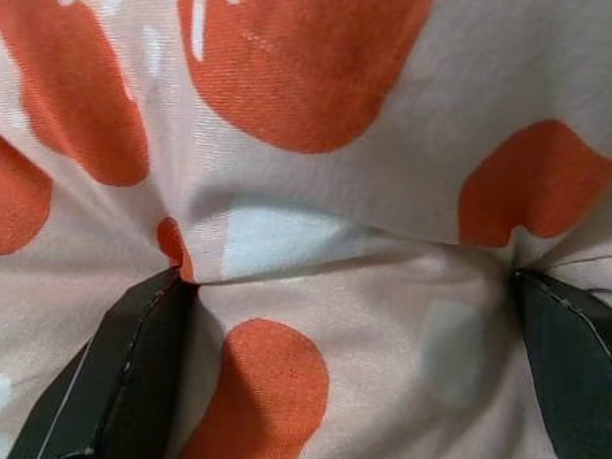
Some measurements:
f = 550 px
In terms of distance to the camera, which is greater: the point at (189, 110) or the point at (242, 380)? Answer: The point at (242, 380)
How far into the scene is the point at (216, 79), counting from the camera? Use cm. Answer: About 6.9 cm
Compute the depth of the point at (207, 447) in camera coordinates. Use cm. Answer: About 8.3 cm
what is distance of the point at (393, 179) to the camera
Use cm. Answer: About 7.9 cm
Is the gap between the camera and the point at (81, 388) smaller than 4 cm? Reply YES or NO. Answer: NO
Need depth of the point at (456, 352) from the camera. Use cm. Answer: About 9.4 cm
